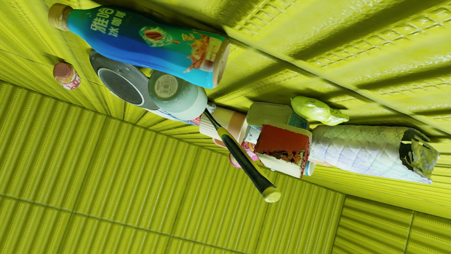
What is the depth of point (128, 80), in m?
0.670
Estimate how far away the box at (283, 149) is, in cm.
59.8
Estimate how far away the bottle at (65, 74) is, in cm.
91.6
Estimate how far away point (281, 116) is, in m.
0.620
